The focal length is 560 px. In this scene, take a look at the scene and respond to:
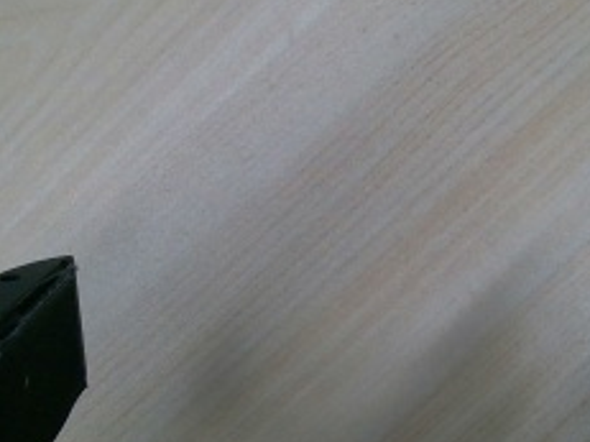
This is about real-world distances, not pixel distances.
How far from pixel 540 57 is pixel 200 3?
8.4cm

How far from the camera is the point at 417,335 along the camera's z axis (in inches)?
4.74

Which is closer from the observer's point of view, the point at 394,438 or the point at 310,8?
the point at 394,438

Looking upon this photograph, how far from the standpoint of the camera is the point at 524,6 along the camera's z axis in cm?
13.6

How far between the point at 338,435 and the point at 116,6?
119 mm

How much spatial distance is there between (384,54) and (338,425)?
8.7 centimetres

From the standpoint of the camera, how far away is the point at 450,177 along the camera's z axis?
0.419 feet

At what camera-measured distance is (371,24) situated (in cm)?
13.8

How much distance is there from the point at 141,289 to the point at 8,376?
0.059m

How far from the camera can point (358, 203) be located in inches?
5.05

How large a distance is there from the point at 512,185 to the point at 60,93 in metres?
0.112

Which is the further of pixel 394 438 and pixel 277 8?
pixel 277 8

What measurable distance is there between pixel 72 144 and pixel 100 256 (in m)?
0.030

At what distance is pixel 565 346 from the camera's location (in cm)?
11.7

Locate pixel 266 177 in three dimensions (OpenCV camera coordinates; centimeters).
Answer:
(-0.7, -1.0, 13.1)

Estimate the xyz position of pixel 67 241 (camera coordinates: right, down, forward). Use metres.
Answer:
(-0.054, 0.005, 0.132)

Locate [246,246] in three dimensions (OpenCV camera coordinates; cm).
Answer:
(-1.1, 0.6, 12.8)

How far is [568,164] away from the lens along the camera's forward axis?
0.126 meters

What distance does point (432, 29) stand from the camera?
13.6 centimetres

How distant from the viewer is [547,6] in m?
0.135
